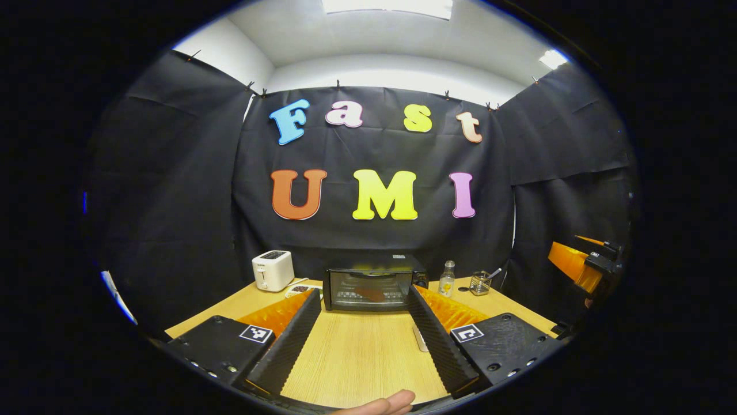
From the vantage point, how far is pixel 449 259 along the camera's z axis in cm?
94.3

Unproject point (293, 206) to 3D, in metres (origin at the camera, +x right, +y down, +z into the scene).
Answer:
(-0.376, -0.029, 0.899)

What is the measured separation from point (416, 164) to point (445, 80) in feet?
3.398

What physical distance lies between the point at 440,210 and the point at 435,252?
260mm

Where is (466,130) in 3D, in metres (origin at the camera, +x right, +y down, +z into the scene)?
(0.649, -0.592, 0.959)

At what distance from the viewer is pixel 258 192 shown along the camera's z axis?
2.806 feet

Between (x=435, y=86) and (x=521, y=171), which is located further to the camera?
(x=435, y=86)

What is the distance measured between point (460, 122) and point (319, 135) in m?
0.903

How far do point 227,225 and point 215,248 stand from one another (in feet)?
0.516

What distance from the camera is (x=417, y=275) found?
52.2 cm

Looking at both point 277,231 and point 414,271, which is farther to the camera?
point 277,231

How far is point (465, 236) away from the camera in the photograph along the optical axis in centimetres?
95.5

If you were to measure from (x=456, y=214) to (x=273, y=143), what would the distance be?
3.758 ft

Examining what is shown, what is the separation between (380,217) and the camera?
3.136ft

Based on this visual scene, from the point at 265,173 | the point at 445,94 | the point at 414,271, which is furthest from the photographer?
the point at 445,94

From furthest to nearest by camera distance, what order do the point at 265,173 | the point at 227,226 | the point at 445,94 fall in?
the point at 445,94, the point at 265,173, the point at 227,226

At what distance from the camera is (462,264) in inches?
37.37

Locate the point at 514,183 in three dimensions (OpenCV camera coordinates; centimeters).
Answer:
(99.1, -20.8, 92.6)

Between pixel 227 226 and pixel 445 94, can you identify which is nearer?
pixel 227 226

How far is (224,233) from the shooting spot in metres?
0.719

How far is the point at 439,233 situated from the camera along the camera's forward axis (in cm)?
94.6

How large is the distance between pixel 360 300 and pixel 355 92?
1.300m

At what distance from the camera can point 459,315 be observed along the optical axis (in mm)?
84
